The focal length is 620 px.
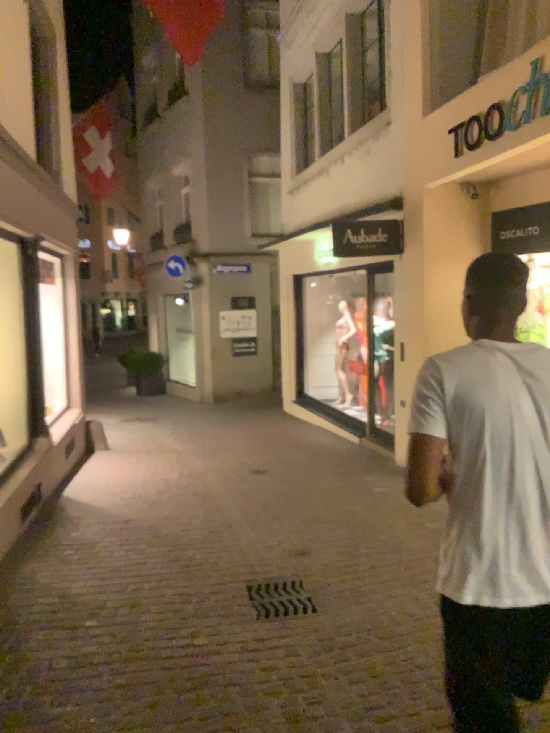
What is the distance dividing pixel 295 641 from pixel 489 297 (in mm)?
2236

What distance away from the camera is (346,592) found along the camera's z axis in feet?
12.0

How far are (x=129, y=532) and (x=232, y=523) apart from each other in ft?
2.61

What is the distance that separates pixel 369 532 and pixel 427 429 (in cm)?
327

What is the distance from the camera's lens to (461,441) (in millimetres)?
1522

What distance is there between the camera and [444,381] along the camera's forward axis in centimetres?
153

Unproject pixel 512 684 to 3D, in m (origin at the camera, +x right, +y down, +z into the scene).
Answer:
(0.67, 0.91, 1.73)

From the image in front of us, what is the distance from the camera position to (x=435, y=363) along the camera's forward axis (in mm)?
1562

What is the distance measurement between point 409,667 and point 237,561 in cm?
160

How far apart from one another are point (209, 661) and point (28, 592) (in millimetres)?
1383

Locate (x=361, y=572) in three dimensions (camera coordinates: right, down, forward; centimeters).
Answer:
(55, 136, 392)

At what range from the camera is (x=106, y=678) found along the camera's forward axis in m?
2.79

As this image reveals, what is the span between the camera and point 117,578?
390 cm

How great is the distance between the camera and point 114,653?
3.01m

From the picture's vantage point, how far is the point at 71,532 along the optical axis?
4723mm

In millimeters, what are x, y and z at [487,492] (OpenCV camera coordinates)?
(519, 327, 1503)

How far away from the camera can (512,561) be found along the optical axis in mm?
1502
